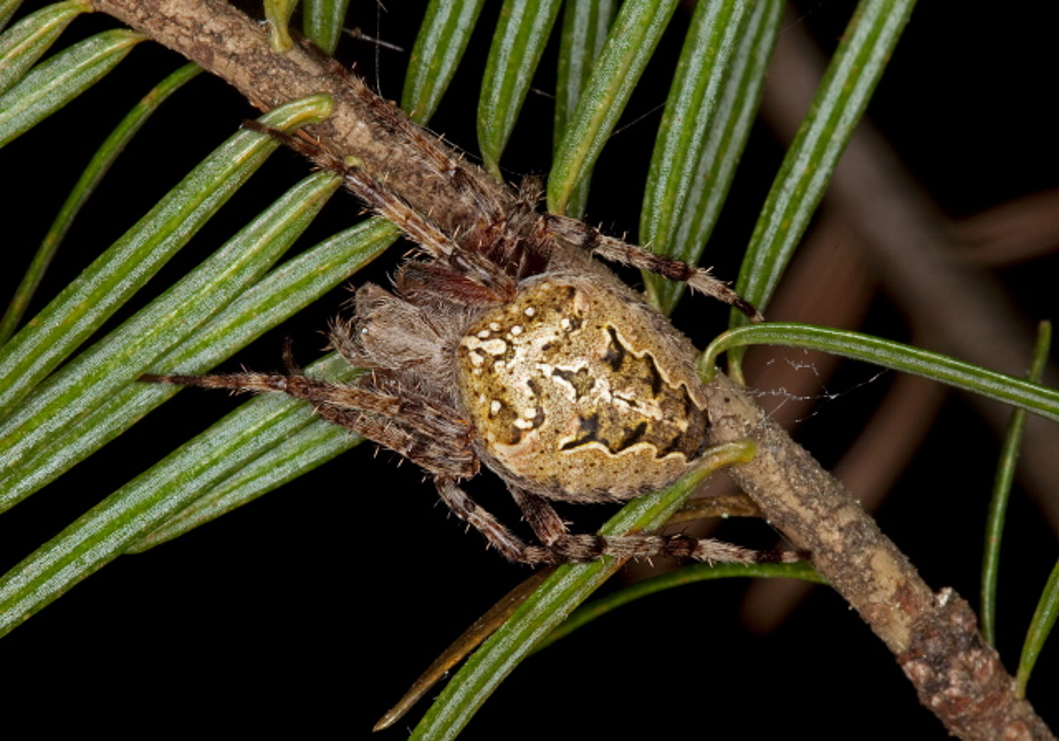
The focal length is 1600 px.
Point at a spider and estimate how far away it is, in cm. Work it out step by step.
Position in the image: (518, 366)
Endpoints: (250, 123), (791, 554)
Apparent size = sqrt((791 - 250)^2 + (554 - 123)^2) = 692 px
Real size ≈ 2.6 cm
Depth = focal length * real size / apparent size = 1600 * 2.6 / 692 = 6.0 cm
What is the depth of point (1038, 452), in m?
0.074
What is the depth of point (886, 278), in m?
0.074
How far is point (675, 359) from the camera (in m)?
0.058
